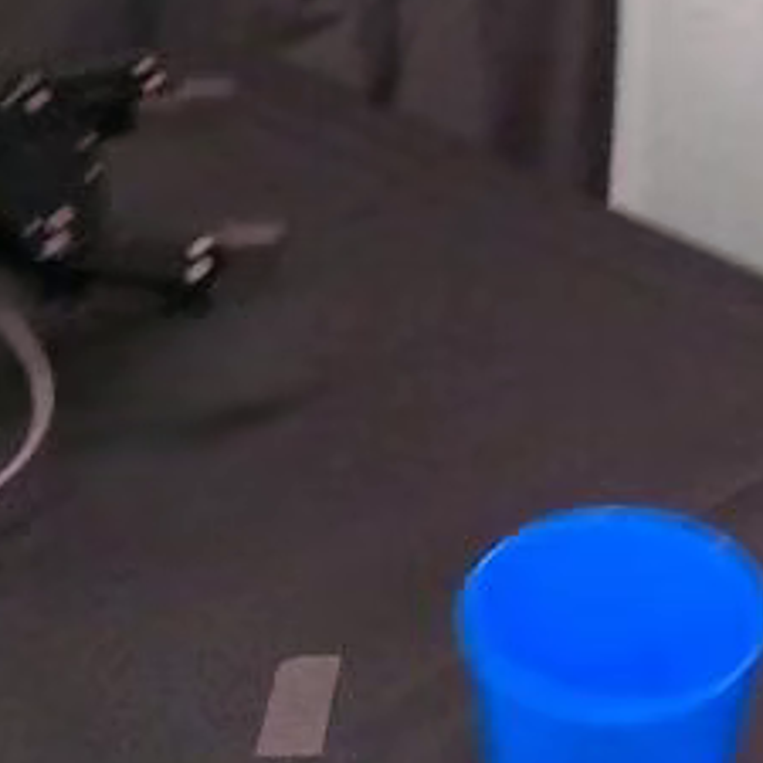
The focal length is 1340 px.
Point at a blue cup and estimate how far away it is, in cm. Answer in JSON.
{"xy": [612, 622], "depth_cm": 31.8}
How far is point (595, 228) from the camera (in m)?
0.64
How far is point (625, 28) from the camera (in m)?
1.02
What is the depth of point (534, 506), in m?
0.45
